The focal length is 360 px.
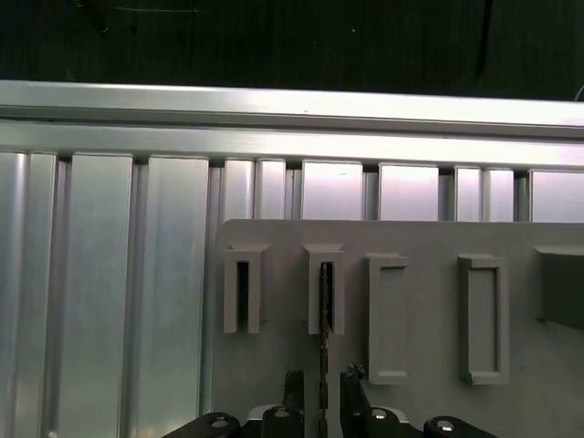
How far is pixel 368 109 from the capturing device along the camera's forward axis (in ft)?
0.603

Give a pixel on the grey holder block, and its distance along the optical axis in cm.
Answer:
(429, 319), 17.7 cm

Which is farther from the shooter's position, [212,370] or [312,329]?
[212,370]

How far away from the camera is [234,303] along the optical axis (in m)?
0.153

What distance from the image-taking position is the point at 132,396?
18.1 cm

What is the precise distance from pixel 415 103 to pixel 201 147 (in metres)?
0.112

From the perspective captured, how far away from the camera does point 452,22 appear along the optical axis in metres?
1.012

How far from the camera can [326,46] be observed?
1001 mm

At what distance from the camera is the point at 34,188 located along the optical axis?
0.595 ft

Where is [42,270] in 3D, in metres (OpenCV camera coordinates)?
(-0.125, 0.024, 0.181)

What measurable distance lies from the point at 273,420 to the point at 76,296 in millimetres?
127

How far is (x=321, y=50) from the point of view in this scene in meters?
1.000

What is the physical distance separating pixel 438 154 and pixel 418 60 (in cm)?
96.2

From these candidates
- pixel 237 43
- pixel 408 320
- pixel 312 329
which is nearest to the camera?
pixel 312 329

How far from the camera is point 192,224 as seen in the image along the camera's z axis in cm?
18.2

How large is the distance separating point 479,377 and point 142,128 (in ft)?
0.665

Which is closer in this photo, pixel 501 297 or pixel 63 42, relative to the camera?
pixel 501 297

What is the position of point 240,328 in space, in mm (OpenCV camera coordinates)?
(-25, 51, 177)
